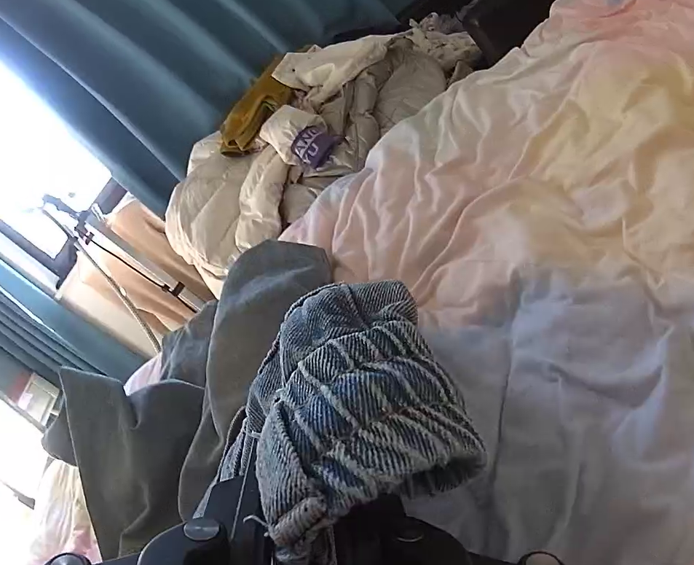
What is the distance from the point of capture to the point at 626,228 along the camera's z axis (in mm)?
281

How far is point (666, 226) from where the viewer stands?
252mm

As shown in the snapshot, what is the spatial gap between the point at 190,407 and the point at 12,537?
4.630 ft

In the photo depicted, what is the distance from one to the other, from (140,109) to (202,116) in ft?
0.72

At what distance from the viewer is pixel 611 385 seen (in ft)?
0.75

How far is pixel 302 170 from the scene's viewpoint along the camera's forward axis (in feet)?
3.37

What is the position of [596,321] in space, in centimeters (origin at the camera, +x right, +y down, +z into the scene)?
(16.3, 2.2, 25.9)

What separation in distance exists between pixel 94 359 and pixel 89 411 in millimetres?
1528

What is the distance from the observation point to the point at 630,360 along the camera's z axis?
0.23m

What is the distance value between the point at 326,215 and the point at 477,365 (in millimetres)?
308

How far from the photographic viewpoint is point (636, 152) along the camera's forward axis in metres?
0.30

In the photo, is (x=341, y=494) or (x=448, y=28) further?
(x=448, y=28)

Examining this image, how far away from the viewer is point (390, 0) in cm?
129.5

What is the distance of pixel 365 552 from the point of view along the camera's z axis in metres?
0.07

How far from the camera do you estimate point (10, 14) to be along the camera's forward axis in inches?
39.55

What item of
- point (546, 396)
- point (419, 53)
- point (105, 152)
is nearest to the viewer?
point (546, 396)

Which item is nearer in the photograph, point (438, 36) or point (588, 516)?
point (588, 516)

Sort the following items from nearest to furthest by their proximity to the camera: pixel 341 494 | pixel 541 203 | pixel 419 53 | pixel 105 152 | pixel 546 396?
pixel 341 494
pixel 546 396
pixel 541 203
pixel 419 53
pixel 105 152

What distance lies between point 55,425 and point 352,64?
0.93 metres

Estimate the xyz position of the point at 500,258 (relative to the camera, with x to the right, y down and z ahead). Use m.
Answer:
(0.125, -0.021, 0.349)

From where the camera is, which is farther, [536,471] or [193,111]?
[193,111]

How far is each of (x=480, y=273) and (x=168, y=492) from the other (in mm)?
339

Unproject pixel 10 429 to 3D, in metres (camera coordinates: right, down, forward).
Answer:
(-1.155, 0.487, 1.156)
